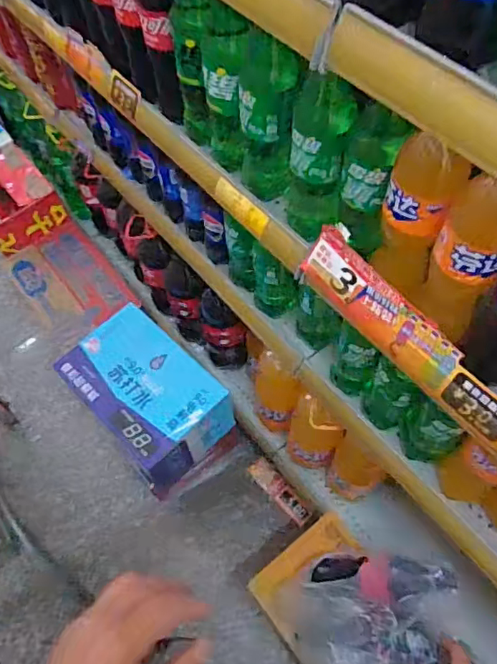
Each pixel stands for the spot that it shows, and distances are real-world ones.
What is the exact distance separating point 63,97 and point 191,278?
481mm

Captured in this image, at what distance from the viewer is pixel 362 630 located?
69.4 cm

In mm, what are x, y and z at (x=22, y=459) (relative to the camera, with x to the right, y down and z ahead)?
(-587, 330, 1375)

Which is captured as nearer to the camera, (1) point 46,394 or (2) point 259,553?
(2) point 259,553

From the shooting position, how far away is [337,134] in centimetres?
50.1

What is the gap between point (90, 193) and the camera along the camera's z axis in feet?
4.53

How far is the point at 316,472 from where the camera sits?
1.16m

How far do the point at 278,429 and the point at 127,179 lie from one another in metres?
0.62

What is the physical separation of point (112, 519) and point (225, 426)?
1.294 feet

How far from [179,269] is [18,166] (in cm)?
57.8

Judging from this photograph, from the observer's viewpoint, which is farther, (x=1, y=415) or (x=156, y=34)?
(x=1, y=415)

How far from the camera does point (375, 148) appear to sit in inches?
18.86

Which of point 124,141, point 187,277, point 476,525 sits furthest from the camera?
point 187,277

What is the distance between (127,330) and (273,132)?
690 mm

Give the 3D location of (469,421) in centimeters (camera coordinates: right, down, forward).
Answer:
(22.0, 8.9, 52.6)

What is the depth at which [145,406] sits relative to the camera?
3.463 feet

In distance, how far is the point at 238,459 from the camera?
135.7 cm

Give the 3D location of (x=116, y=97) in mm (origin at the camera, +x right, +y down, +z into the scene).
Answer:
(-199, -351, 796)

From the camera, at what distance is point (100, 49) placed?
76.6cm

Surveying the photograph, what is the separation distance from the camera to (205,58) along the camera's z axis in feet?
1.91

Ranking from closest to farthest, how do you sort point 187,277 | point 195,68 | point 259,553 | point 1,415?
point 195,68 < point 187,277 < point 259,553 < point 1,415

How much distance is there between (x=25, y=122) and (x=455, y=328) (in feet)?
4.43

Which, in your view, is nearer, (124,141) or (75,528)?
(124,141)
